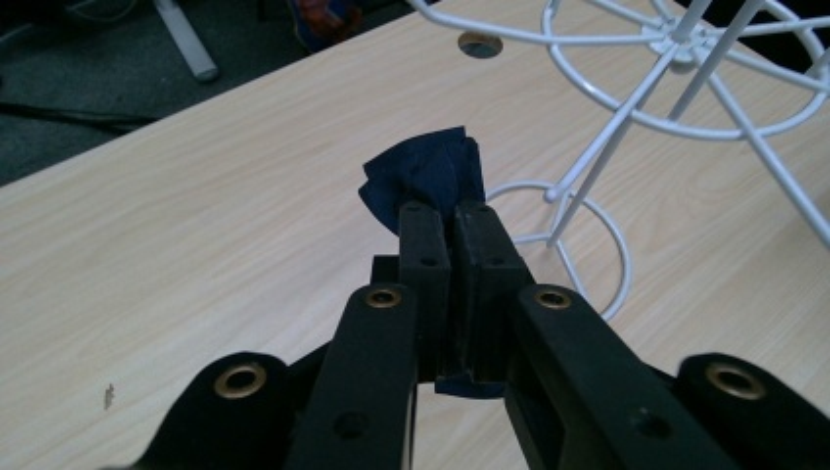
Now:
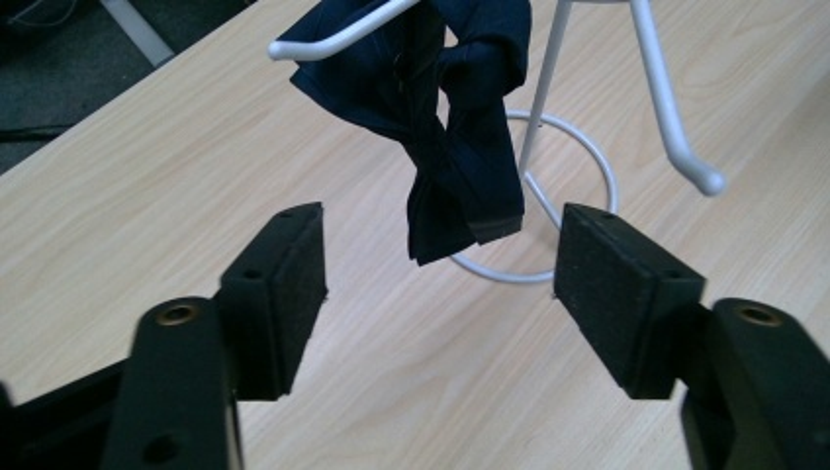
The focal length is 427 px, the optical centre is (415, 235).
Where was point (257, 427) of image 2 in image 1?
hidden
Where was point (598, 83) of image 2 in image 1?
[622, 172]
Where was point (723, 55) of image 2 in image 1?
[730, 169]
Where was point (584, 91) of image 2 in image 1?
[610, 177]
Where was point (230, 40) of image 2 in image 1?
[304, 75]
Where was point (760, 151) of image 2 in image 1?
[755, 256]
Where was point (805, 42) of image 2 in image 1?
[798, 171]
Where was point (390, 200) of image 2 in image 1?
hidden
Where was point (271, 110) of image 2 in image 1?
[333, 143]
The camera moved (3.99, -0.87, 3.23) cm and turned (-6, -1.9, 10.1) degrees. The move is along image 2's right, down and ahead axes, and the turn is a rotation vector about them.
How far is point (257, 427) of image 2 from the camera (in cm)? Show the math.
Same point in image 1: hidden, so can't triangulate
Depth ~ 25.6 cm
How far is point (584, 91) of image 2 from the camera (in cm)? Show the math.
Same point in image 1: (610, 177)
Lens distortion: small
Without the rotation = (610, 177) rotated by (6, 1.9, -10.1) degrees = (615, 93)
Shift in x = 615 - 584 = 31 px
Pixels from centre = 615 - 415 = 200 px
Depth = (focal length * move right - pixels from centre * move ahead) / shift = (427 * 3.99 - 200 * 3.23) / 31 = (1703.73 - 646) / 31 = 1057.73 / 31 = 34.1 cm
